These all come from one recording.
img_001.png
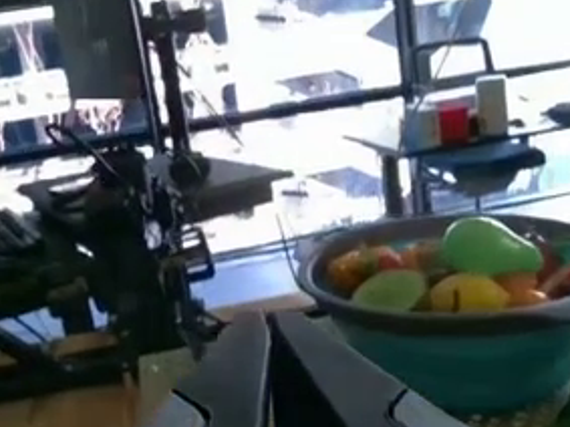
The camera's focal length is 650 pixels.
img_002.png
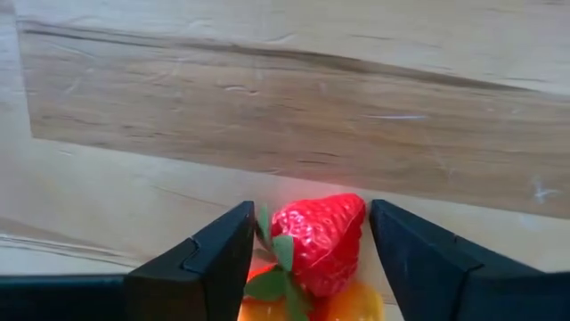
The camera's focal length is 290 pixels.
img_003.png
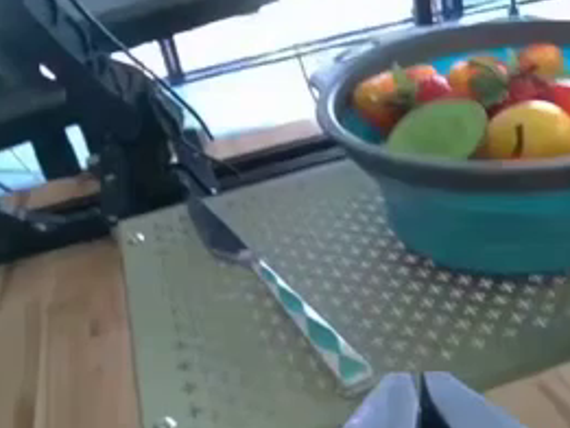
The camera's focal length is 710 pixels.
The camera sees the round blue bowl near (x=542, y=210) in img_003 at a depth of 29 centimeters.
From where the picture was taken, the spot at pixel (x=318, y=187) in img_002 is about 10 centimeters away.
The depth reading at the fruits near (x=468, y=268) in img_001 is 43 centimeters.
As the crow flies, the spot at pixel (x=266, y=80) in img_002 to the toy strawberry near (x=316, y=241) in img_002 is 5 centimeters.
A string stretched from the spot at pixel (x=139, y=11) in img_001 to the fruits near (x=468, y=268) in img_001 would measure 92 centimeters.
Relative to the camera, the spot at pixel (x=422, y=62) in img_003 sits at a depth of 43 centimeters.
